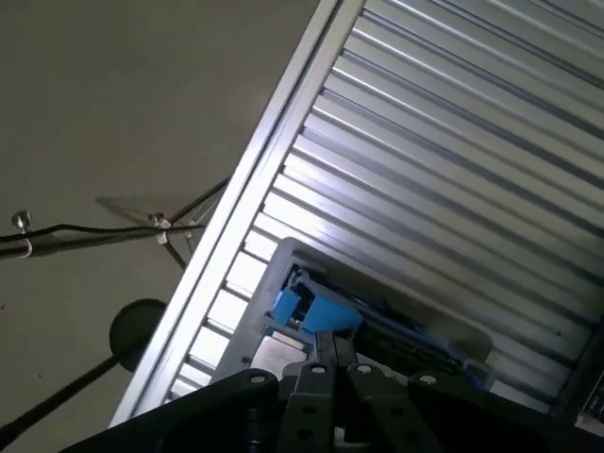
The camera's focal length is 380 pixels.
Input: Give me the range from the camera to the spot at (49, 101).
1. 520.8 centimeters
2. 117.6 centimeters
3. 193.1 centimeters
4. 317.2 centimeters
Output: 2. 117.6 centimeters
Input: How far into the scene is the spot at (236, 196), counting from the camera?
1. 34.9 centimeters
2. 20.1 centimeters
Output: 1. 34.9 centimeters
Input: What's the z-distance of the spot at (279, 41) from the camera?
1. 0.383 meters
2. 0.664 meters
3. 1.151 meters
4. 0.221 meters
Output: 3. 1.151 meters
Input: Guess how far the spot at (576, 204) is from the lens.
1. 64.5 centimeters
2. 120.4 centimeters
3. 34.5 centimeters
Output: 3. 34.5 centimeters
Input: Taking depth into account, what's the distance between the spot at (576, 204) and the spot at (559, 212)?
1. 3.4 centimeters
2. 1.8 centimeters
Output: 2. 1.8 centimeters
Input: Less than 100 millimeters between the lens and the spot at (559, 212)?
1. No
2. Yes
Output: 1. No
